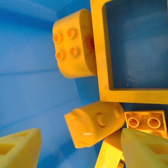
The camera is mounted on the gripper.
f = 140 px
Estimate the distance from the camera to the two-stud brick at x=145, y=122. Use cm.
Answer:
11.7cm
Need depth of the four-stud orange brick at x=72, y=45 from the camera. Use cm.
Answer:
12.2cm
Need to know the nearer one: the spot at x=66, y=112 or the rounded orange brick at x=93, y=122.
Answer:
The rounded orange brick at x=93, y=122
How much deeper does the spot at x=23, y=6 sit in the image than the spot at x=30, y=155 in cm?
Answer:
4.9cm
